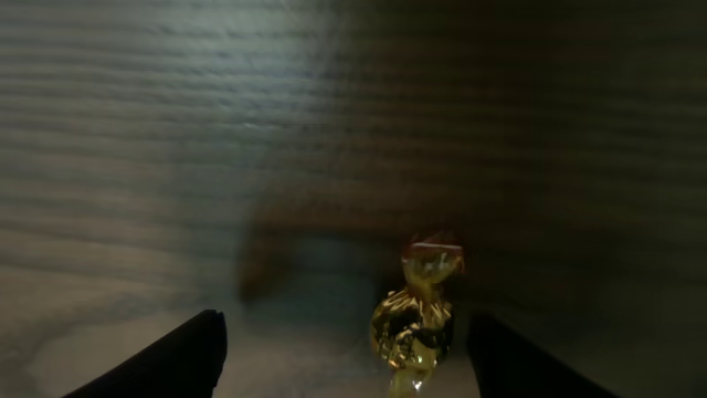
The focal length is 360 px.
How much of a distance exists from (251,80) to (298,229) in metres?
0.038

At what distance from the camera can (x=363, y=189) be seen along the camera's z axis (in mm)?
90

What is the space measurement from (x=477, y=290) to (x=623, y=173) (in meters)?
0.044

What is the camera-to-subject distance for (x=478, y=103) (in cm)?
8.0

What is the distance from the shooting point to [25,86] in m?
0.085

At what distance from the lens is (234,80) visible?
0.272ft

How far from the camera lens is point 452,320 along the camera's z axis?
0.308ft

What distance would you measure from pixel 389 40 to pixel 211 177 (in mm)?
54

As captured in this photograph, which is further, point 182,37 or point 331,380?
point 331,380

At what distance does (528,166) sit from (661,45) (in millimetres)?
34

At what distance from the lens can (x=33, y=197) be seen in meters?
0.096

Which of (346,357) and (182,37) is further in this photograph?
(346,357)

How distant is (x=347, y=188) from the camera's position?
0.090m

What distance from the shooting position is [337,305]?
0.102m

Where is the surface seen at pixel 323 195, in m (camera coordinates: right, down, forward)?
(-0.007, -0.002, 0.091)

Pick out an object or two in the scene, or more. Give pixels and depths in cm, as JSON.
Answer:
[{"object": "gold foil-wrapped candy", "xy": [418, 315], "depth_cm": 9.1}]

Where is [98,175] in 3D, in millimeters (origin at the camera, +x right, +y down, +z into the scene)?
(-66, -7, 94)

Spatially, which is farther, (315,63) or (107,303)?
(107,303)
